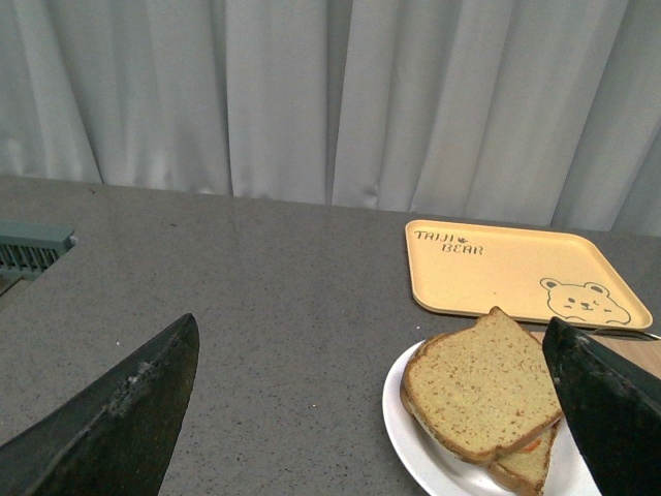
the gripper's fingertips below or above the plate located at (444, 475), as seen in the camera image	Above.
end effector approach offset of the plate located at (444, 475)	5 in.
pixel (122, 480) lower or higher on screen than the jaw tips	Lower.
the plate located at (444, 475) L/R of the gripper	Right.
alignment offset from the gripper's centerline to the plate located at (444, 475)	Right: 3 in, down: 10 in.
